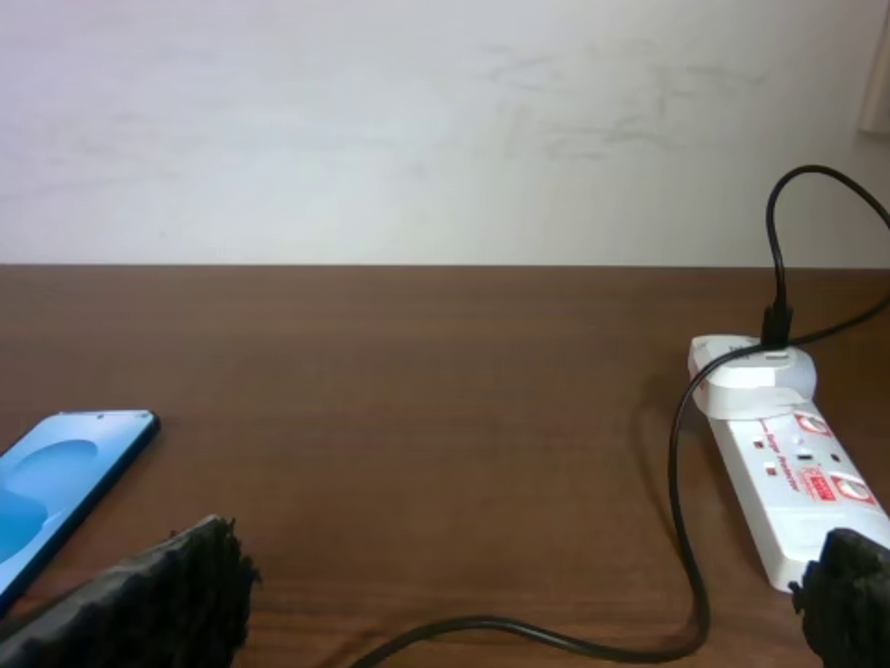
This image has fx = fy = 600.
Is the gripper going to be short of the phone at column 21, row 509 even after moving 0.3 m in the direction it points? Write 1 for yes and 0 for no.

0

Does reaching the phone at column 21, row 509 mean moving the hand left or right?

left

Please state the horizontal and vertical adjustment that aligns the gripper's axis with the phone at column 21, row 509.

left: 0.272 m / down: 0.146 m

